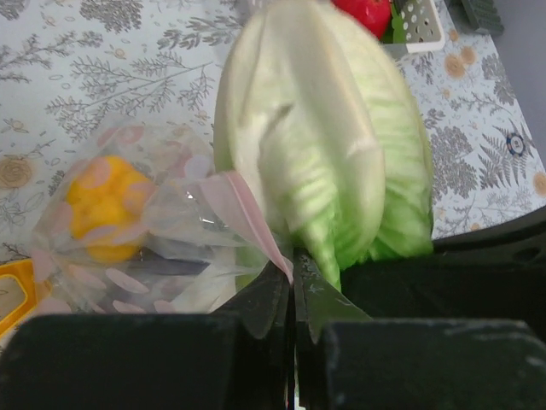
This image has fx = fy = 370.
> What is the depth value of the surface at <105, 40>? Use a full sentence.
The z-distance from the camera to the surface at <105, 40> is 37.8 centimeters.
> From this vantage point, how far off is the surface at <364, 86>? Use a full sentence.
The estimated depth of the surface at <364, 86> from the camera is 13.4 centimeters.
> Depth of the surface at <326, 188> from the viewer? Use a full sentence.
The surface at <326, 188> is at a depth of 13.2 centimeters.
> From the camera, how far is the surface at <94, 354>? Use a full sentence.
The range from the camera to the surface at <94, 354> is 3.3 centimeters.
